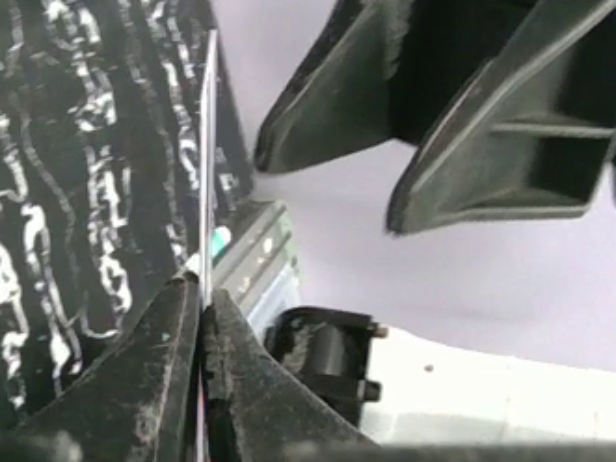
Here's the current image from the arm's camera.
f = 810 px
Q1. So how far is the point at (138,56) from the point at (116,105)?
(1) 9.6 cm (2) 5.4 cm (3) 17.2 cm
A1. 2

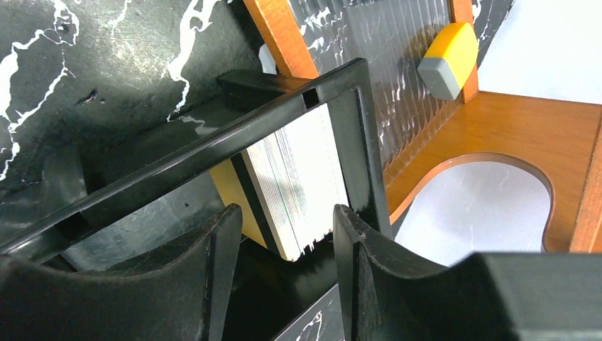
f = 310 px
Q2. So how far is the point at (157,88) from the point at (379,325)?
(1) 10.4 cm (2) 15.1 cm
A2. 2

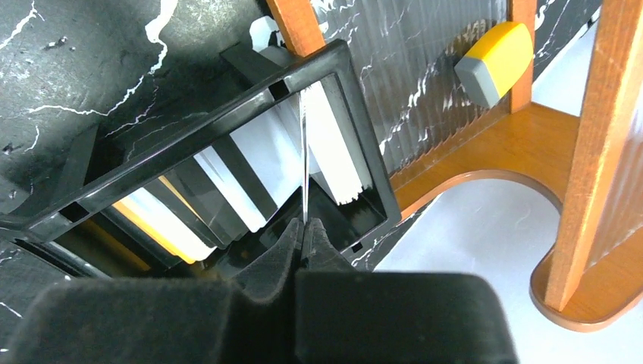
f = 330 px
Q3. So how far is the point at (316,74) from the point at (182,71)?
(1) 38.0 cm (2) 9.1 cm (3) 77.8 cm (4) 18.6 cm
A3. 2

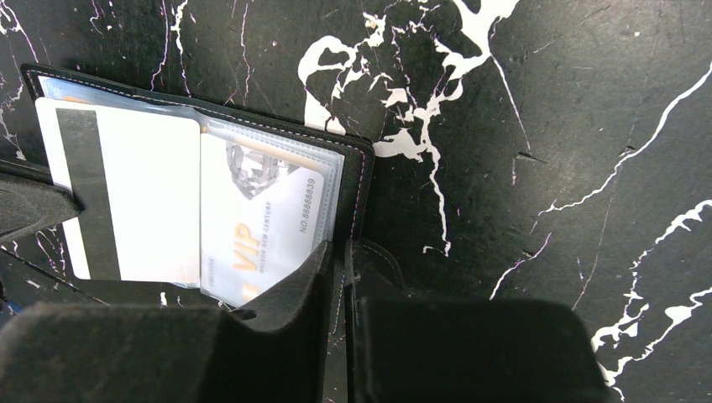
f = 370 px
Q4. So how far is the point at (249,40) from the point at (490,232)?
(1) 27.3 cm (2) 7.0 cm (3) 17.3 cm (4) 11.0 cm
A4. 4

